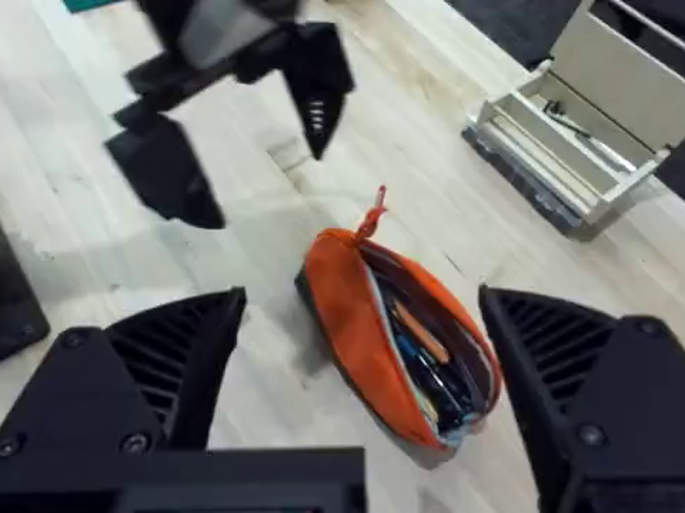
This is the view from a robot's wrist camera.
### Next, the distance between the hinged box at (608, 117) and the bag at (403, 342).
37.7 centimeters

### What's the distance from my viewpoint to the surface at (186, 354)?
14.5 centimeters

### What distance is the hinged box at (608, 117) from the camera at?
60.4 centimeters

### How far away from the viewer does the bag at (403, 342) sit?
47.9 centimeters

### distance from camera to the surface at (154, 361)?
14.0 centimeters

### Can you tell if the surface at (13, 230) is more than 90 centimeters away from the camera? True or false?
false

